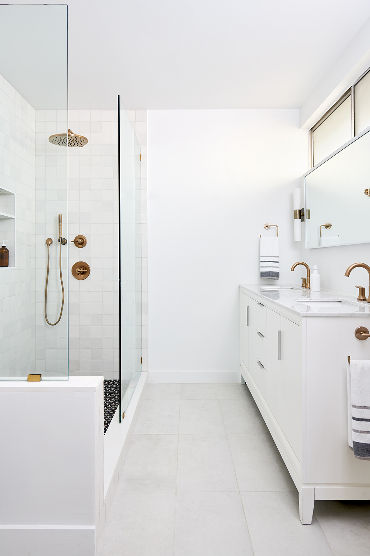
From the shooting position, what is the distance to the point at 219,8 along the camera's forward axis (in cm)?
188

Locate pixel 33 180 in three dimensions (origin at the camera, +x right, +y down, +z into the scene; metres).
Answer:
(-0.53, -0.34, 1.20)

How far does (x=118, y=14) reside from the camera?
193 centimetres

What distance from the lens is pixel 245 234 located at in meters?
3.15

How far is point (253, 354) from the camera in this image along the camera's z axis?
8.18 ft

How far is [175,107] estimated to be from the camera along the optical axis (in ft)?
10.1

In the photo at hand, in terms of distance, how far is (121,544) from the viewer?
50.9 inches

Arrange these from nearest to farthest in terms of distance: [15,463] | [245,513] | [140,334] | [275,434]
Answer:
[15,463]
[245,513]
[275,434]
[140,334]

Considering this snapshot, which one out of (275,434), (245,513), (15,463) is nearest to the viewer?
(15,463)

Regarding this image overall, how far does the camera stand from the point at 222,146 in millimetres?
3137

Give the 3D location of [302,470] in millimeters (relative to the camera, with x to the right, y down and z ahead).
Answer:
(480, 785, 1391)

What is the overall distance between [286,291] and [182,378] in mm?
1307

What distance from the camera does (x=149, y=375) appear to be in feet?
10.4

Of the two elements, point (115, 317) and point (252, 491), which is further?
point (115, 317)

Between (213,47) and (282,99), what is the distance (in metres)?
0.97

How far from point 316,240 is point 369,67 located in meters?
1.17

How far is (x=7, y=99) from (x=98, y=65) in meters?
1.55

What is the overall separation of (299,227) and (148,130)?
1.64 meters

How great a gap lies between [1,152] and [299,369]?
4.63 feet

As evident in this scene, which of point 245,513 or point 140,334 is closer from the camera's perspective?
point 245,513

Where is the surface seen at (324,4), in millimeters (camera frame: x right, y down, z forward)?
(751, -1470, 1832)

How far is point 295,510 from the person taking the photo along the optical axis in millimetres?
1487

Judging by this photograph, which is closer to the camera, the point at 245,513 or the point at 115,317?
the point at 245,513
